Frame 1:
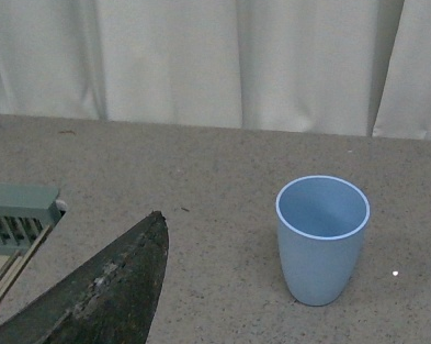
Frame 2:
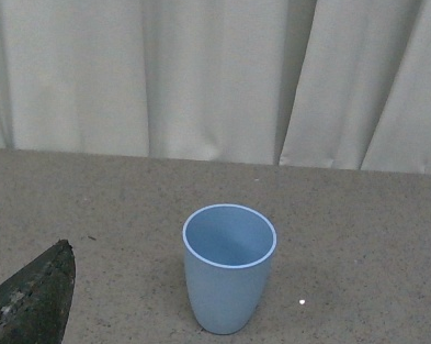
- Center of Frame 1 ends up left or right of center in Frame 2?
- left
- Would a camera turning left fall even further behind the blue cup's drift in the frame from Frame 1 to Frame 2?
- no
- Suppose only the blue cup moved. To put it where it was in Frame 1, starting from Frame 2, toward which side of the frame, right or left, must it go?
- right
